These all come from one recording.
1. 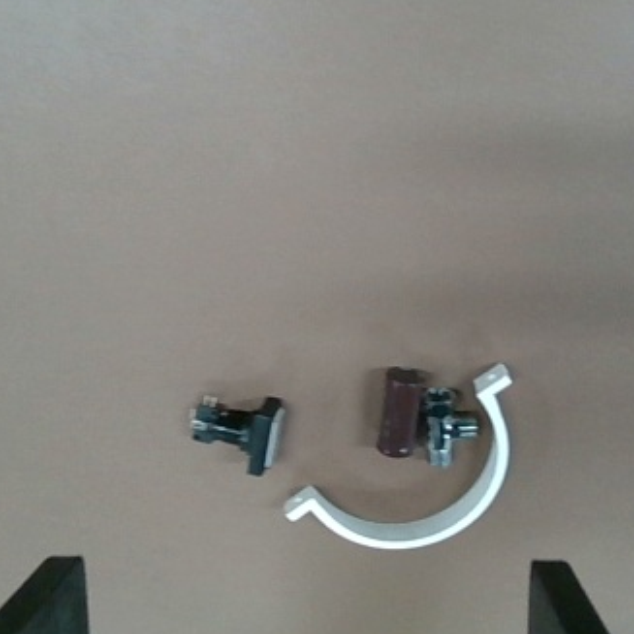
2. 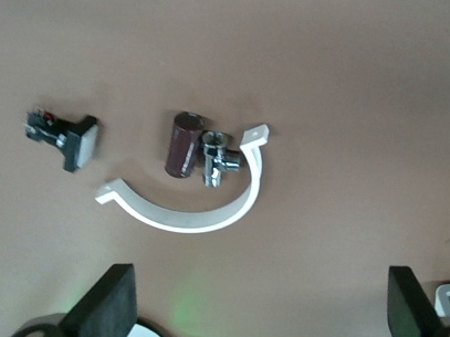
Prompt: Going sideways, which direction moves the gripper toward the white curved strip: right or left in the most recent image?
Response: left

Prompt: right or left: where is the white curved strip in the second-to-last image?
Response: right

